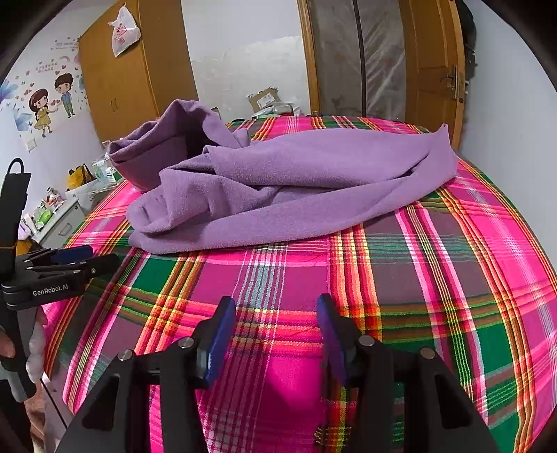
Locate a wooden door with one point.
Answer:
(437, 70)

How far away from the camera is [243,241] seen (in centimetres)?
17.2

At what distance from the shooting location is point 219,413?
0.285 ft

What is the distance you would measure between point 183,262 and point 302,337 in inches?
4.68

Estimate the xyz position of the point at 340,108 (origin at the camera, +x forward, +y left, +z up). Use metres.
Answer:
(1.553, -0.563, 1.197)

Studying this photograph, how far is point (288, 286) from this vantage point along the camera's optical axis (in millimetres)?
145

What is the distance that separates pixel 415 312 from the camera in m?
0.11

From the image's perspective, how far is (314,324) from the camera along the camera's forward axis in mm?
123

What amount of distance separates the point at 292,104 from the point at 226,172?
59.23 inches

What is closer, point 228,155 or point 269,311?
point 269,311

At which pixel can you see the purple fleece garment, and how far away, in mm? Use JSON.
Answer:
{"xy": [289, 188], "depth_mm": 193}

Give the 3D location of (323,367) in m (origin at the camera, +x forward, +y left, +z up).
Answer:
(0.102, -0.026, -0.068)

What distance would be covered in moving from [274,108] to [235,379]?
1.56m

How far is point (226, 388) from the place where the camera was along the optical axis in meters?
0.10

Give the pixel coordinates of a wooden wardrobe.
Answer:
[122, 77]

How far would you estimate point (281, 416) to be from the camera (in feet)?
0.28

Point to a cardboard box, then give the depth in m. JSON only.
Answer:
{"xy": [265, 99], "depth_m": 1.310}

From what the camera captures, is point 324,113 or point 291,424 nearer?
point 291,424

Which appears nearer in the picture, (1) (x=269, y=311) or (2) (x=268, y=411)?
(2) (x=268, y=411)

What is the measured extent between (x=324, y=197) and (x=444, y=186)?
7.51 inches

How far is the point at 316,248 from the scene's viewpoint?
0.17 meters
